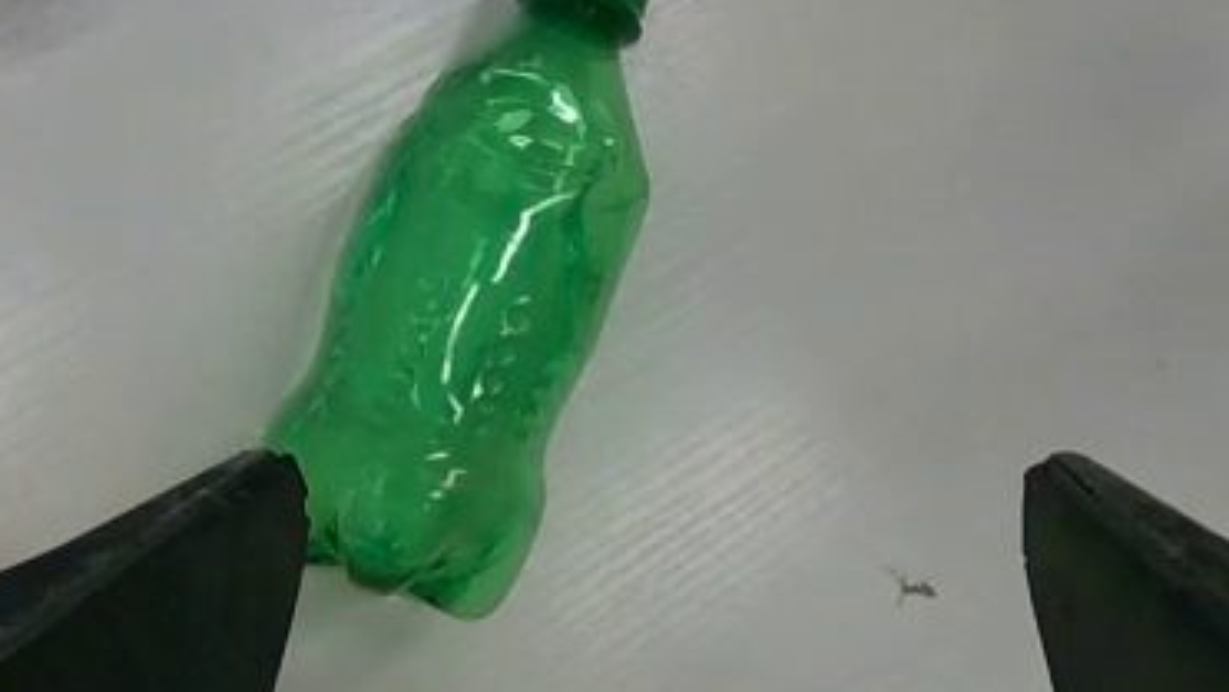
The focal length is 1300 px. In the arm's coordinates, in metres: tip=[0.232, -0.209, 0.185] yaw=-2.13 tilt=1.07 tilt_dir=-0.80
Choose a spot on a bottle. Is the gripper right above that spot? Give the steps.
Bottle: at (481, 263)
Spot straight below the gripper: (441, 478)
Error right in the picture ≈ 0.007 m
Error up in the picture ≈ 0.045 m
Picture right, in the arm's axes = (cos(yaw), sin(yaw)) = (cos(-2.13), sin(-2.13)) = (-0.531, -0.848)
Picture up, in the arm's axes = (-sin(yaw), cos(yaw)) = (0.848, -0.531)
Move = error right × picture right + error up × picture up = 0.007 × (-0.531, -0.848) + 0.045 × (0.848, -0.531) = (0.034, -0.030) m
Goal = tip + move = (0.232, -0.209) + (0.034, -0.030) = (0.266, -0.239) m
Length of the move = √(0.034² + (-0.030)²) = 0.045 m
Lined up (within 0.02 m)? 0.045 ≥ 0.02, so no
